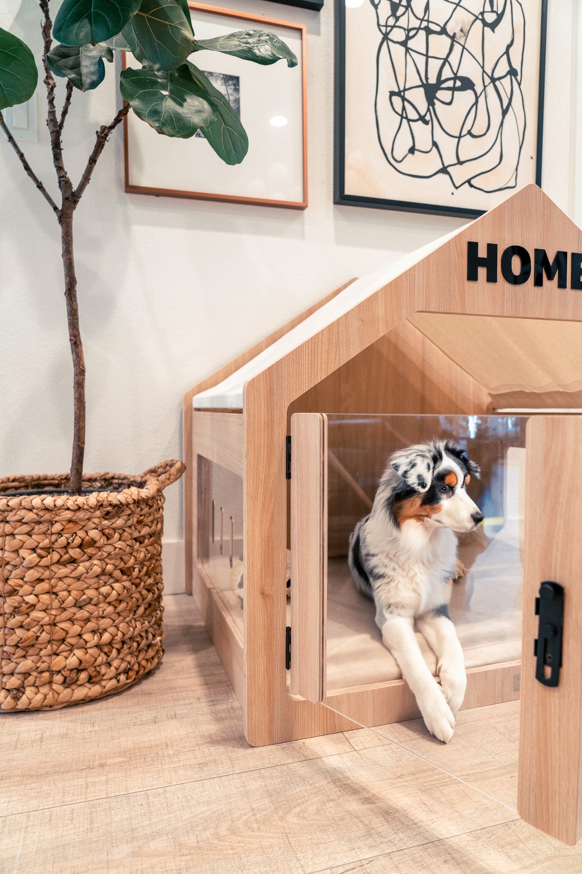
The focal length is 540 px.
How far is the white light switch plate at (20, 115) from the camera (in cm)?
117.8
